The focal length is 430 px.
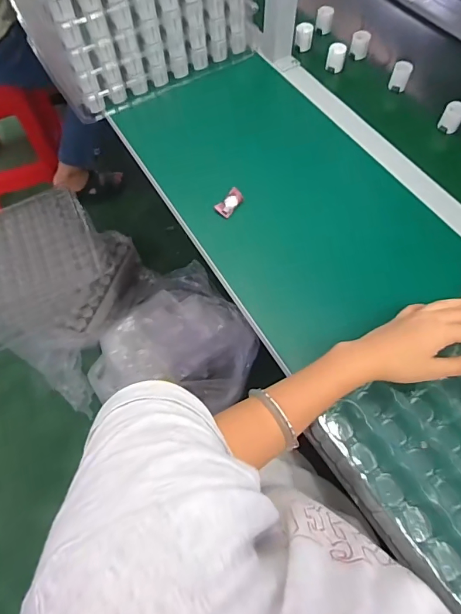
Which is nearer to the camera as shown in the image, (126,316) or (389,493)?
(389,493)

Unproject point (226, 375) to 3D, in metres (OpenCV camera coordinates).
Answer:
(-0.012, 0.180, 1.146)

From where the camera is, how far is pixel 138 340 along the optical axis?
3.976ft

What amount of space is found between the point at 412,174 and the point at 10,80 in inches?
44.15

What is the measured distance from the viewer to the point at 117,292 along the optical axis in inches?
48.10

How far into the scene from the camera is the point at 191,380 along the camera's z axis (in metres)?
1.134

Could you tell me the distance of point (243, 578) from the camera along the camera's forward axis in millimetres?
187

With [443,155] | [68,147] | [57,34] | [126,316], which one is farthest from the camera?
[68,147]

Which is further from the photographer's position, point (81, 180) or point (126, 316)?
point (81, 180)

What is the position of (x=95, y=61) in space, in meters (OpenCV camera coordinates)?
(-0.206, -0.373, 0.627)

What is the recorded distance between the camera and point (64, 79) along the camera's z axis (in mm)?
655

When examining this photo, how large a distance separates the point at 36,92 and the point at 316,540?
1.371m

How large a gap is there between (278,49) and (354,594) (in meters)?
0.770

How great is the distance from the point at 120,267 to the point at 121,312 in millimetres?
131

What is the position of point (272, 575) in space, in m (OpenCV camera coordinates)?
(0.020, 0.130, 0.215)

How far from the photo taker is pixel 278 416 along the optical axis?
0.404m

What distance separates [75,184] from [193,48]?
2.771 feet

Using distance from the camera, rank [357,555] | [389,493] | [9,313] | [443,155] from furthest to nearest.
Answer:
[9,313]
[443,155]
[389,493]
[357,555]

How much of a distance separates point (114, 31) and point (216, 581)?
69.6cm

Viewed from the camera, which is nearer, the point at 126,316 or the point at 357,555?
the point at 357,555

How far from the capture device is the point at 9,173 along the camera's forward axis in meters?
1.419

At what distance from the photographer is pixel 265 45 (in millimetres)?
729

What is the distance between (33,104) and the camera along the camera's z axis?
124.2cm
